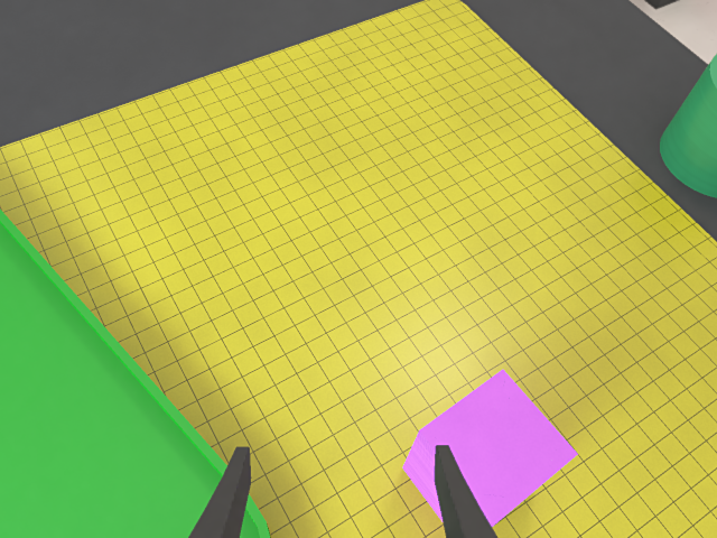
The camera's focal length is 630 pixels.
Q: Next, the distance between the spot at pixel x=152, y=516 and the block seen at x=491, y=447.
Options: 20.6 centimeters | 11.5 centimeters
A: 11.5 centimeters
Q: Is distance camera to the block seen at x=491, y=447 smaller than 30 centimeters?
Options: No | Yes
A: Yes
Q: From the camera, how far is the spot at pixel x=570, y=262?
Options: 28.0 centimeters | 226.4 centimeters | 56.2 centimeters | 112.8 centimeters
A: 28.0 centimeters
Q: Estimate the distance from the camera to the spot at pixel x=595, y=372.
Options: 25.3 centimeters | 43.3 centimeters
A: 25.3 centimeters
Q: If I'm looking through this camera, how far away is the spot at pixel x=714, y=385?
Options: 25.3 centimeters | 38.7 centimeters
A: 25.3 centimeters
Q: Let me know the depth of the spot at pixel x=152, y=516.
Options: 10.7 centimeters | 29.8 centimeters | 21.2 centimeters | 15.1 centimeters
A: 21.2 centimeters
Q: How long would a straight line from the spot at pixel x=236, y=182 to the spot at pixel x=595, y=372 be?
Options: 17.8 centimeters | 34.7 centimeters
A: 17.8 centimeters
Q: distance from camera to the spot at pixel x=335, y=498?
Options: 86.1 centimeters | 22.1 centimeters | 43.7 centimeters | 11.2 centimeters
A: 22.1 centimeters
